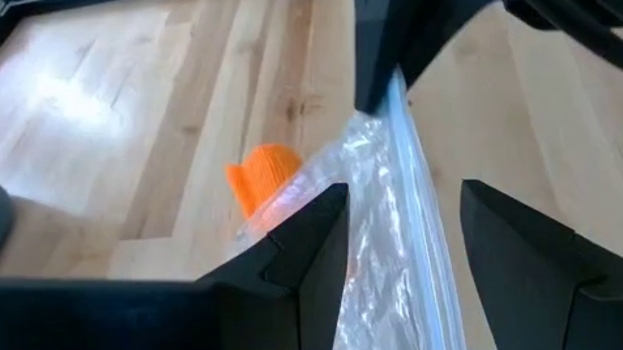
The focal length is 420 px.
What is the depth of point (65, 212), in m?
0.34
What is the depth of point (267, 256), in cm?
6.6
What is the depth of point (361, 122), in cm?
17.4
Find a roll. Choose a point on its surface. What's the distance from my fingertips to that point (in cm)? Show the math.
Where the fingertips would meet: at (401, 200), depth ≈ 11.0 cm
Roll: at (261, 178), depth ≈ 27.1 cm
Ahead = object depth - fingertip depth = 27.1 - 11.0 = 16.1 cm
Right of the fingertips ≈ -7.4 cm
Down from the fingertips ≈ 1.4 cm
Distance = sqrt(ahead^2 + right^2 + down^2) = sqrt(16.1^2 + (-7.4)^2 + 1.4^2) = 17.8 cm
